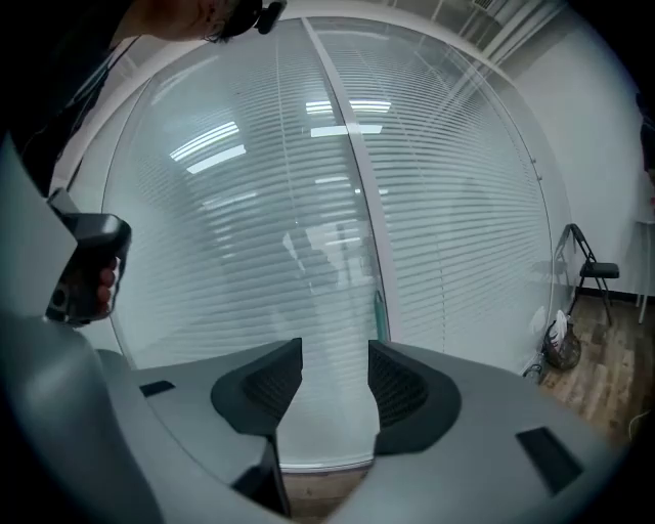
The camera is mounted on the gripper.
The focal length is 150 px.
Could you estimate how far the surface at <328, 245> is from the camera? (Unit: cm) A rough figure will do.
Estimated at 32 centimeters.
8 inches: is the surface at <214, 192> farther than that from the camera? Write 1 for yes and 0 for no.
1
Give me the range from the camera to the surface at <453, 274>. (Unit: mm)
Around 324 millimeters.
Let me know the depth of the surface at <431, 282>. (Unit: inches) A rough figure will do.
Depth: 13 inches.
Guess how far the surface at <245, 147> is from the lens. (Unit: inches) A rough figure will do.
About 12 inches.
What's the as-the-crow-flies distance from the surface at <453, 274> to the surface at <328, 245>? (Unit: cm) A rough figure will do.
I'd say 32 centimeters.
